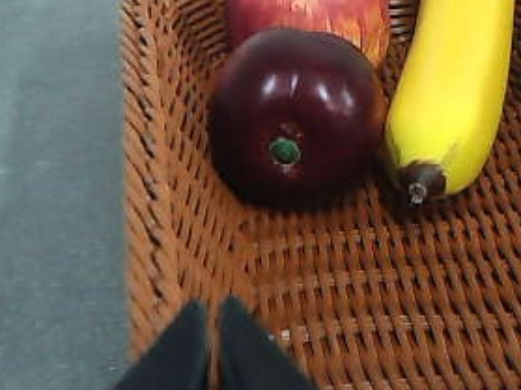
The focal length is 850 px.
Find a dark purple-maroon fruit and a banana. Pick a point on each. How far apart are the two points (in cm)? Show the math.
Dark purple-maroon fruit: pixel (297, 114), depth ≈ 29.0 cm
Banana: pixel (447, 105), depth ≈ 29.6 cm
Offset in the image plane ≈ 5.3 cm
Depth offset = 29.6 - 29.0 = 0.6 cm
Distance = √(offset in the image plane² + depth offset²) = √(5.3² + 0.6²) = 5.3 cm
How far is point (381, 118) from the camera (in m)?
0.300
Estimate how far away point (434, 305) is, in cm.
27.5
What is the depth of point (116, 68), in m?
0.440
